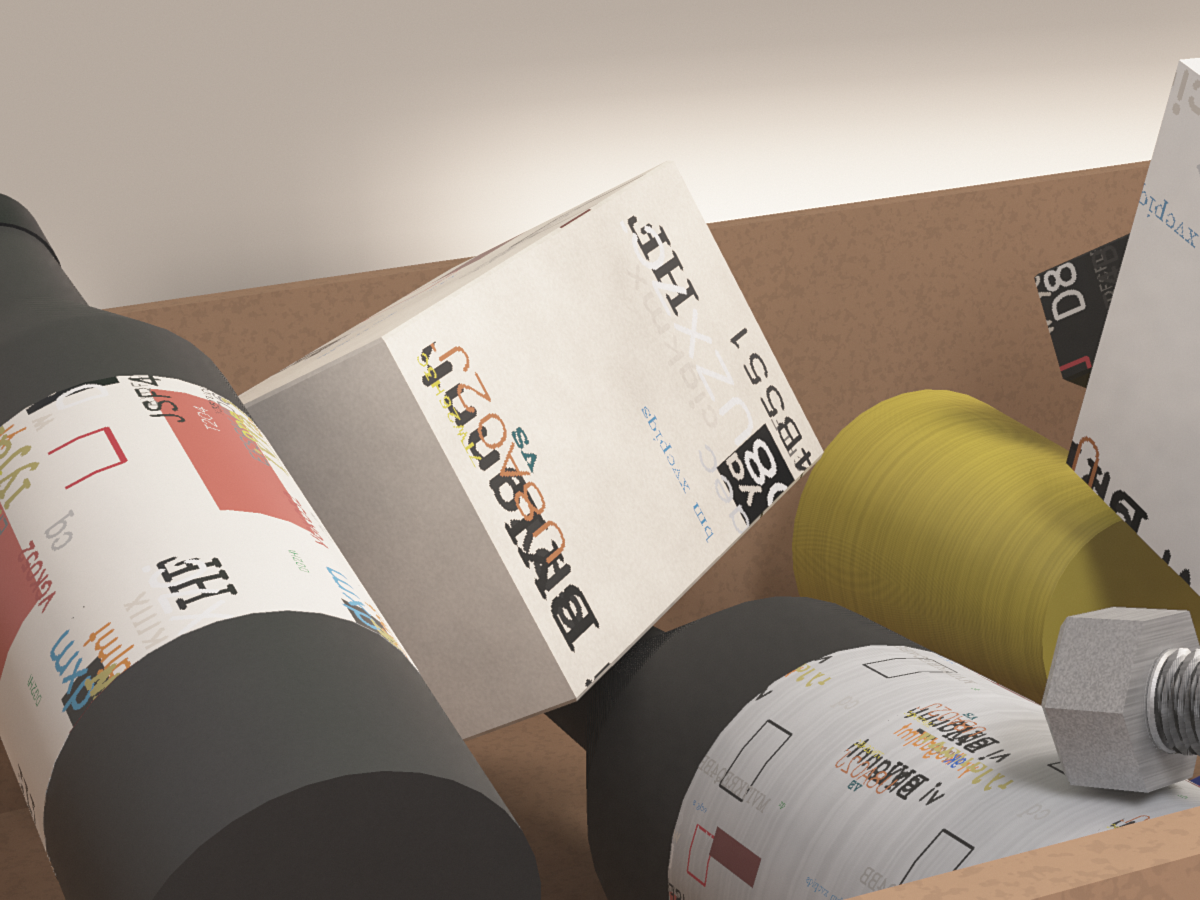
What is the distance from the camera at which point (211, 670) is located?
0.340m

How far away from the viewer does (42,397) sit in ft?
1.333

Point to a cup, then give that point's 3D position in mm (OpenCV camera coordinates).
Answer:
[969,537], at (85, 20, 575)

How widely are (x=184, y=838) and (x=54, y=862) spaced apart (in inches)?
1.63

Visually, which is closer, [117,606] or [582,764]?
[117,606]

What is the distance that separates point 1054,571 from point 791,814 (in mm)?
164

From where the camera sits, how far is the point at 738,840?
41.4cm

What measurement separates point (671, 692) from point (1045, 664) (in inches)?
5.11

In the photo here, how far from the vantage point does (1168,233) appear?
1.627ft

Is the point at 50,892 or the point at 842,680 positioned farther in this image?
the point at 50,892

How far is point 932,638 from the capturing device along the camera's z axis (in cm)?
58.6

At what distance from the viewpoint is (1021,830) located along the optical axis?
0.365 metres

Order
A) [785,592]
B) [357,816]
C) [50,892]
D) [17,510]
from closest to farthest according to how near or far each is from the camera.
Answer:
[357,816]
[17,510]
[50,892]
[785,592]

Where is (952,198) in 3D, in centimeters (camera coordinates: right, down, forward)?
(9.6, -6.8, 67.6)

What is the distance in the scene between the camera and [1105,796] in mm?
367

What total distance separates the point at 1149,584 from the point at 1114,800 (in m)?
0.199

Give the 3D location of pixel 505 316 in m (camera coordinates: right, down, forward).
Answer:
(-0.018, -0.025, 0.473)

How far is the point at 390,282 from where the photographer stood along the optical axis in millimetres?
615
